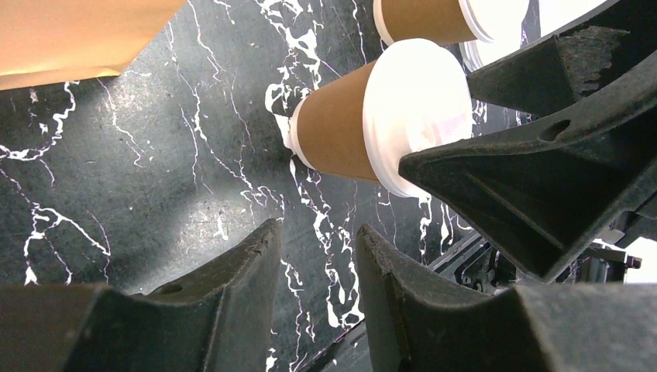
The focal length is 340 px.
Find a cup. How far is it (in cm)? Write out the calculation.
Pixel: (443, 21)
Edges: (375, 22), (521, 22)
Apparent size = 521 - 375 = 146 px
True size ≈ 11.4 cm
Distance from the camera = focal length × true size / apparent size = 340 × 11.4 / 146 = 26.5 cm
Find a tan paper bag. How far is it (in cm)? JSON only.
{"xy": [69, 39], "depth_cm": 10.3}
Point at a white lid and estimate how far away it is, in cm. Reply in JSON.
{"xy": [418, 104], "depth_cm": 16.6}
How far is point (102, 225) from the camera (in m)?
0.175
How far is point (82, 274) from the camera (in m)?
0.171
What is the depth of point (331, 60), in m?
0.268
